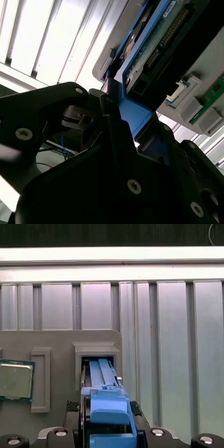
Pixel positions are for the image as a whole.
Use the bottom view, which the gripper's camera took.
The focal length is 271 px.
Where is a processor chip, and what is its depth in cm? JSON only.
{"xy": [14, 380], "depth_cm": 24.8}
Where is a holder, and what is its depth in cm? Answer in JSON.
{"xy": [7, 342], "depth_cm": 26.0}
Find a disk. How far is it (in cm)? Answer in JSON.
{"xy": [109, 417], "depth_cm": 12.0}
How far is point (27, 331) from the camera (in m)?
0.262
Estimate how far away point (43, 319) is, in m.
0.271
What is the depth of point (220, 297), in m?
0.286
